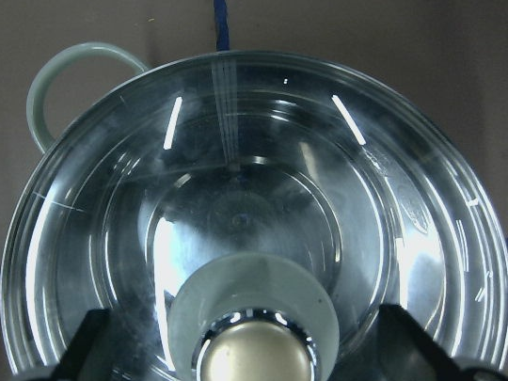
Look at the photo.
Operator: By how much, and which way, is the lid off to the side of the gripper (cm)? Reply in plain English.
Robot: Estimate: 3.5 centimetres right.
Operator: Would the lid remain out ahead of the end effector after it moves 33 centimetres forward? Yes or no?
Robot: no
